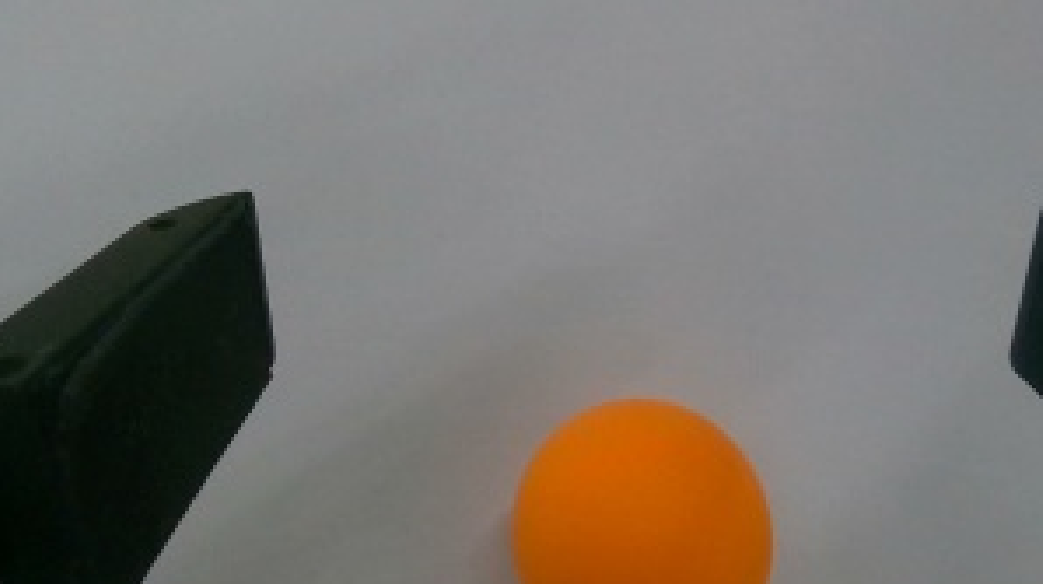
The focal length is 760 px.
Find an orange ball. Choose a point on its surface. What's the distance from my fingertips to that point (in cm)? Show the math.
Where the fingertips would meet: pixel (629, 253), depth ≈ 11.2 cm
Orange ball: pixel (642, 515), depth ≈ 10.4 cm
Forward = object depth - fingertip depth = 10.4 - 11.2 = -0.8 cm
Right of the fingertips ≈ 0.1 cm
Down from the fingertips ≈ 3.6 cm
Total distance = √(forward² + right² + down²) = √((-0.8)² + 0.1² + 3.6²) = 3.7 cm
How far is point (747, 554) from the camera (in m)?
0.107
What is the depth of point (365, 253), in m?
0.159
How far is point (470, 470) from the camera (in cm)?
13.8
